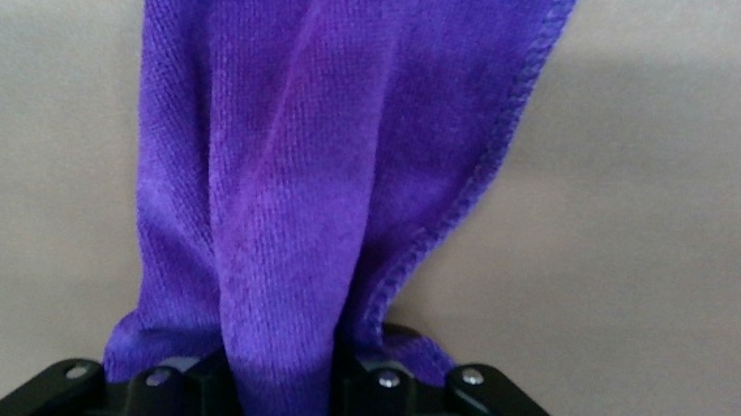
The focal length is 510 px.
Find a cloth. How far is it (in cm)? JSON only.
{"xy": [359, 1], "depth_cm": 11.3}
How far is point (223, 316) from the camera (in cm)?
11.8
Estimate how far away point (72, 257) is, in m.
0.15
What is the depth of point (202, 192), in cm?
12.8
